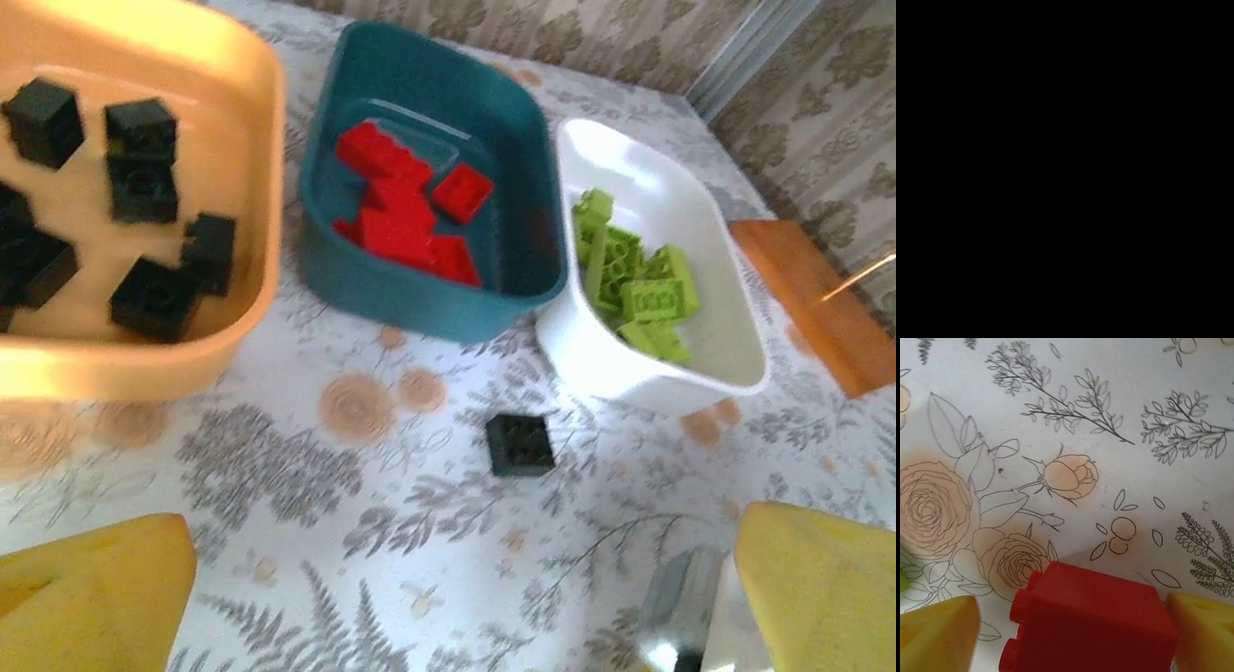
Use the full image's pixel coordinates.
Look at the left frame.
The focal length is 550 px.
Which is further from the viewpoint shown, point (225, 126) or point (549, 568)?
point (225, 126)

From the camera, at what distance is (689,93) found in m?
0.792

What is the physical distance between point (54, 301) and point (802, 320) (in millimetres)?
613

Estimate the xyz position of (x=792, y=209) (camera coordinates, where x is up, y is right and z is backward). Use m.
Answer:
(0.169, 0.451, -0.717)

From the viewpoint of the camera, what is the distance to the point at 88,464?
0.229 m

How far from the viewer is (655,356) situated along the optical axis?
37.2cm

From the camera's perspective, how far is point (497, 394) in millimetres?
342

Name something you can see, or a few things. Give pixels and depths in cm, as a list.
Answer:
- loose black brick (520, 444): 30.2 cm
- white tub (616, 382): 34.5 cm

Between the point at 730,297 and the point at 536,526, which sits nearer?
the point at 536,526

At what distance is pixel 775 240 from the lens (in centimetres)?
59.6

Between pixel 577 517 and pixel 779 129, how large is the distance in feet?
2.193

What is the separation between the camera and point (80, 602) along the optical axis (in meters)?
0.069

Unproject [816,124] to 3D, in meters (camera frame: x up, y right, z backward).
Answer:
(0.270, 0.462, -0.684)

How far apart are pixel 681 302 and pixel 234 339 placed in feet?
1.103

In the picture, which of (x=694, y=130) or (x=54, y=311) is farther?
(x=694, y=130)

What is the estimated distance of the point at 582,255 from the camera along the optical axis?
0.416 meters

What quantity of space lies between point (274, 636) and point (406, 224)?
0.685ft

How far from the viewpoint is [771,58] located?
72.3cm
